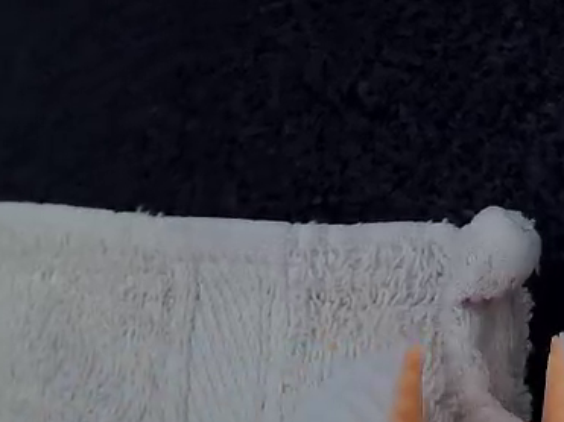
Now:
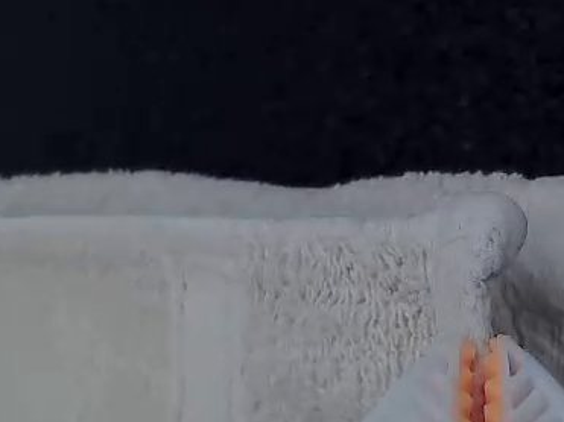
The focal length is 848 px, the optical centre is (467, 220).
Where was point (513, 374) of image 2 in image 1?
moved
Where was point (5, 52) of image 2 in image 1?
out of view
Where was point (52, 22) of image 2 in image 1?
out of view
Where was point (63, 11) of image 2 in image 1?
out of view
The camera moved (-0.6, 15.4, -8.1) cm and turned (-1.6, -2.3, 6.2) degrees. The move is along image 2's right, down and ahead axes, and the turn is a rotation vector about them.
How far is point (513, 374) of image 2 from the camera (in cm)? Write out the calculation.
Match in image 1: it moved, so can't triangulate
Depth ≈ 11.3 cm
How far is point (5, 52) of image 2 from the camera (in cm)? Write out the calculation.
Match in image 1: out of view, so can't triangulate
Depth ≈ 29.0 cm
